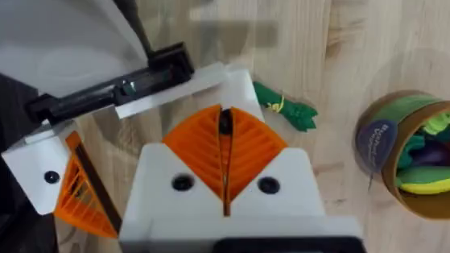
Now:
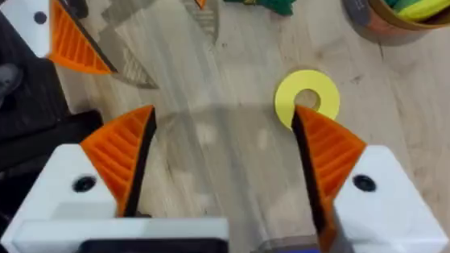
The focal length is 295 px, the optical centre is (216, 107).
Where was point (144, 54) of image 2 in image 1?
[145, 124]
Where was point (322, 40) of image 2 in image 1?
[323, 160]
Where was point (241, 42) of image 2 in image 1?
hidden
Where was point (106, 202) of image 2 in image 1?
on the gripper
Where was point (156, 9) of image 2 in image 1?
hidden
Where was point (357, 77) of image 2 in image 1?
[340, 200]
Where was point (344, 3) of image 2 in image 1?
[357, 136]
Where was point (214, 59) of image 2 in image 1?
hidden
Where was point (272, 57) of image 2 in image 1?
hidden
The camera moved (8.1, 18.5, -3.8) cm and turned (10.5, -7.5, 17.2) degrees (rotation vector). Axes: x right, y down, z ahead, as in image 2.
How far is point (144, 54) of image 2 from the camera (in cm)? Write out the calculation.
Match in image 1: (145, 124)
Lens distortion: small
Without the rotation = (145, 124) rotated by (-10.5, 7.5, -17.2) degrees = (199, 193)
Disparity in y = 193 − 54 = 139 px
Pixels from centre = 193 − 107 = 86 px
Depth = (focal length × move down − pixels from centre × move ahead) ÷ disparity = (295 × 18.5 − 86 × (-3.8)) ÷ 139 = (5457.5 − (-326.8)) ÷ 139 = 5784.3 ÷ 139 = 41.6 cm
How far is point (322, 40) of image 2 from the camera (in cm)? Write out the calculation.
Match in image 1: (323, 160)
Lens distortion: small
Without the rotation = (323, 160) rotated by (-10.5, 7.5, -17.2) degrees = (395, 178)
Disparity in y = 178 − 40 = 138 px
Pixels from centre = 178 − 107 = 71 px
Depth = (focal length × move down − pixels from centre × move ahead) ÷ disparity = (295 × 18.5 − 71 × (-3.8)) ÷ 138 = (5457.5 − (-269.8)) ÷ 138 = 5727.3 ÷ 138 = 41.5 cm
